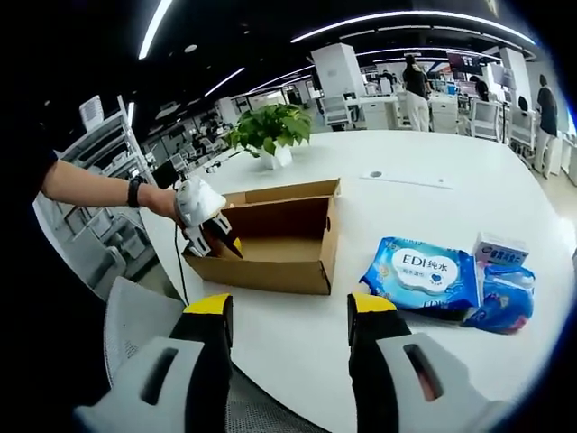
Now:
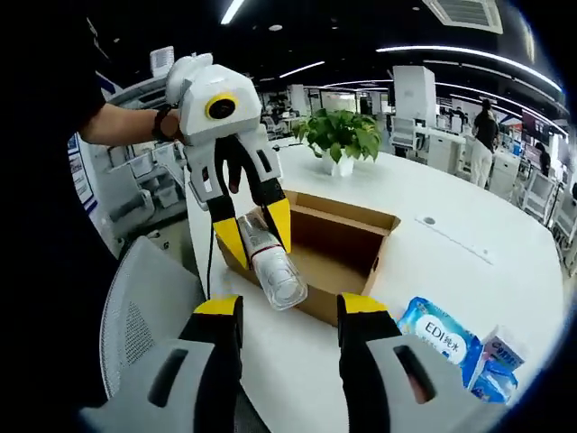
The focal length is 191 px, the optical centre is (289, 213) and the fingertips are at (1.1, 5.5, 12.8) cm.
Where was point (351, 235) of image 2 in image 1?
[299, 210]
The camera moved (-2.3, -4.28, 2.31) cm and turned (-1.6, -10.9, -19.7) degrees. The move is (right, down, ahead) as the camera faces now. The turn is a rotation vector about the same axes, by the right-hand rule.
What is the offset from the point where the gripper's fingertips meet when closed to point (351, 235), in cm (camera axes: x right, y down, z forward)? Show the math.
Same point in image 1: (299, 210)
Lens distortion: too large to triangulate
Depth by eye ≈ 35.4 cm
Right of the camera ≈ 12.0 cm
Down from the camera ≈ 4.3 cm
Offset = (right, down, depth) − fingertips = (12.0, 4.3, 35.4) − (1.1, 5.5, 12.8) = (10.9, -1.2, 22.6) cm
Between the fingers? no
